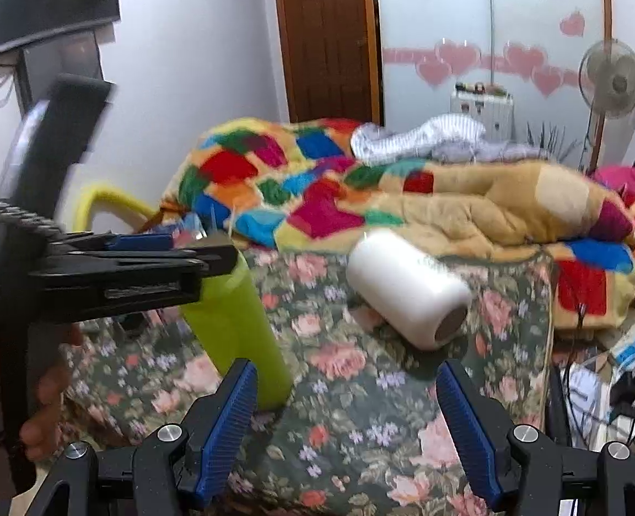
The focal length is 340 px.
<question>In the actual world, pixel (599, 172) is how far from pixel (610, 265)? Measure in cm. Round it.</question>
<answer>85cm.</answer>
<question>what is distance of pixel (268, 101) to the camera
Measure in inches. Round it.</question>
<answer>110in.</answer>
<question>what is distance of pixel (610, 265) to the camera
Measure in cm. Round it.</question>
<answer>48cm.</answer>
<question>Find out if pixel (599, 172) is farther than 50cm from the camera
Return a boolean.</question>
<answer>True</answer>
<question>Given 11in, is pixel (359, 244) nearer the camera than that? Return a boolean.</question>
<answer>False</answer>
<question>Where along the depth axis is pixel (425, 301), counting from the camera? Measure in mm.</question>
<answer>308mm.</answer>
